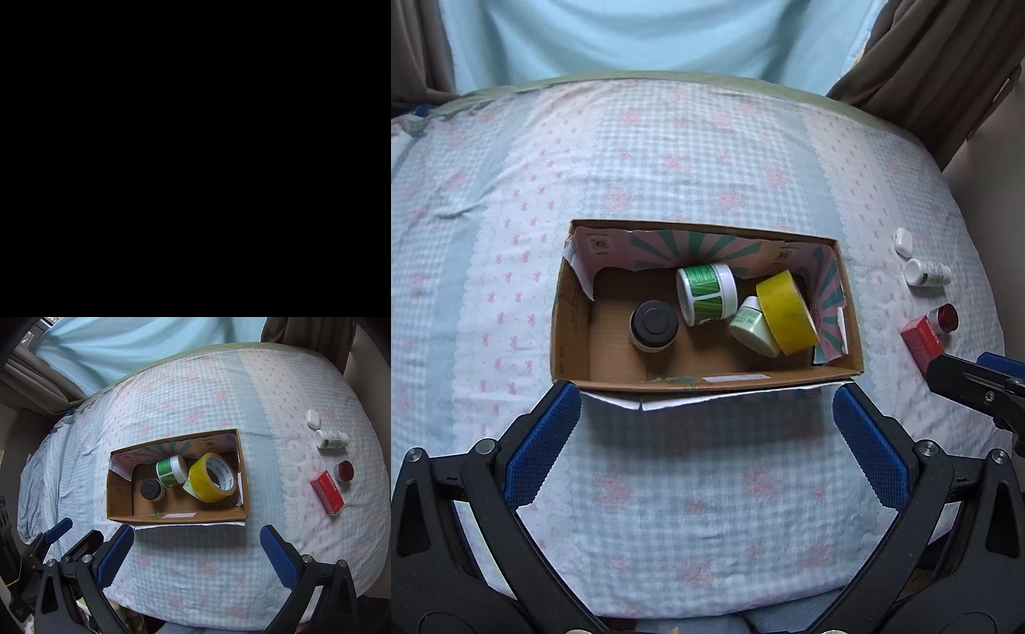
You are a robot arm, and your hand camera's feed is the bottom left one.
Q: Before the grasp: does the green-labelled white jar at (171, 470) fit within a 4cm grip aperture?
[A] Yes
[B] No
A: [B]
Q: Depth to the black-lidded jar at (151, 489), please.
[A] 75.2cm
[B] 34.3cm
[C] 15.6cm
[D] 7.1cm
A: [B]
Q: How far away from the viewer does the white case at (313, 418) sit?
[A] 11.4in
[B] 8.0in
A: [A]
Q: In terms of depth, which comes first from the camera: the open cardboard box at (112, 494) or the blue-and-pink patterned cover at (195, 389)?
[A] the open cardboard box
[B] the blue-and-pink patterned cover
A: [A]
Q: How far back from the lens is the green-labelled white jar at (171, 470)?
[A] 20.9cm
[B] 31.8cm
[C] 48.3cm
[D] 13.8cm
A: [B]
